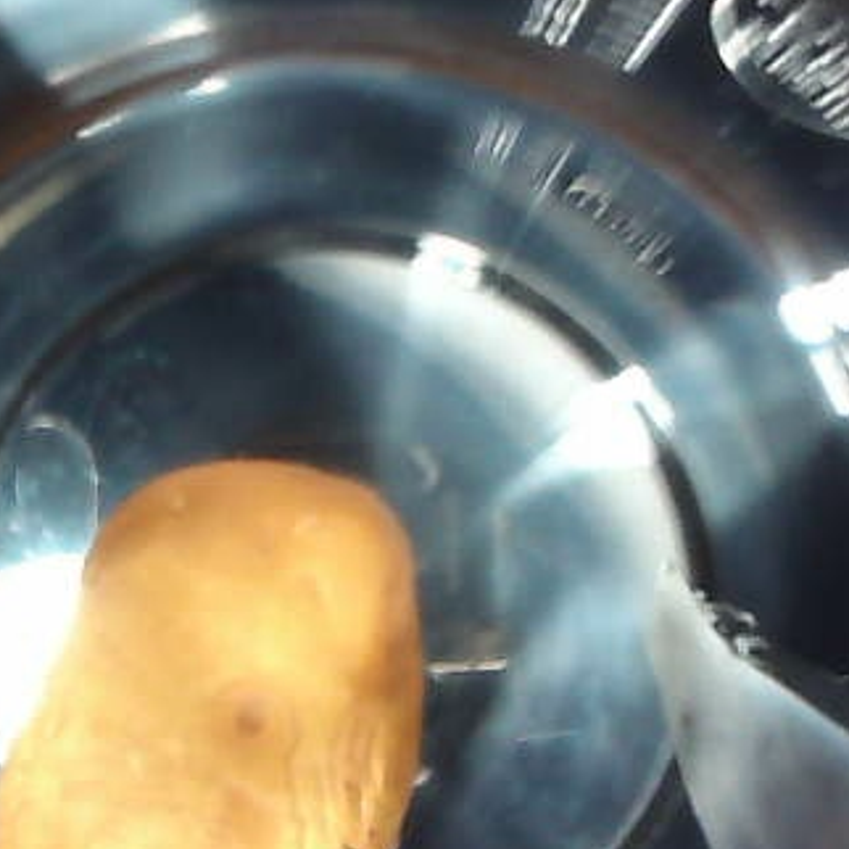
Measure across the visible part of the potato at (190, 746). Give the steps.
True span ≈ 5.4 cm
Edges: (11, 746), (420, 746)
Apparent span = 420 − 11 = 409 px
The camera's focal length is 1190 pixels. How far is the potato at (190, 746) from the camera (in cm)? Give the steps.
Distance from the camera = focal length × true span / apparent span = 1190 × 5.4 / 409 = 15.7 cm
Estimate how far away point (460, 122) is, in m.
0.20
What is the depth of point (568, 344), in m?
0.23
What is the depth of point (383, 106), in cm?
20.1
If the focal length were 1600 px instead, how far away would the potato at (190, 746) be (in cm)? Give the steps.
Distance from the camera = focal length × true span / apparent span = 1600 × 5.4 / 409 = 21.1 cm
